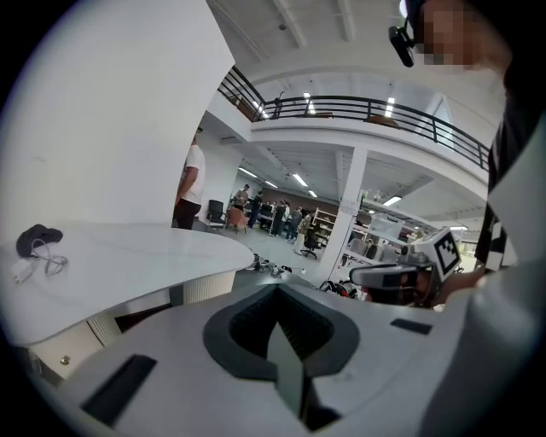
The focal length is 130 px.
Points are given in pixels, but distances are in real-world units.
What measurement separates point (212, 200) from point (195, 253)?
144.74 inches

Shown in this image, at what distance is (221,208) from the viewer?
12.951 ft

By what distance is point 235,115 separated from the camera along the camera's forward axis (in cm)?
222.0

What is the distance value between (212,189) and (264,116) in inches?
102.49

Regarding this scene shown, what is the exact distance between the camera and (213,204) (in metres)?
3.738

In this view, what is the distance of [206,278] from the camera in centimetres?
52.9

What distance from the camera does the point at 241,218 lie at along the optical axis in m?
4.376

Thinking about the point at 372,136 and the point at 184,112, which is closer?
the point at 184,112

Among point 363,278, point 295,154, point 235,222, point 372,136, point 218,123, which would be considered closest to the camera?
point 363,278

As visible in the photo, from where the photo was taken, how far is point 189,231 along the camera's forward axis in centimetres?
74.1

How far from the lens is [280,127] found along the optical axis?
2.323 meters

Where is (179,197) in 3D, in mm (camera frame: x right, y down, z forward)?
(-847, -196, 998)

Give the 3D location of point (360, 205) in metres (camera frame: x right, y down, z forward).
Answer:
(1.312, -0.215, 1.738)

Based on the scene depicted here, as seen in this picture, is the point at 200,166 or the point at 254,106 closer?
the point at 200,166

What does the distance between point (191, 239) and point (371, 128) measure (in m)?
2.663

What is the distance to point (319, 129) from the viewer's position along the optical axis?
1981 millimetres

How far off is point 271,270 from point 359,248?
58.66 inches
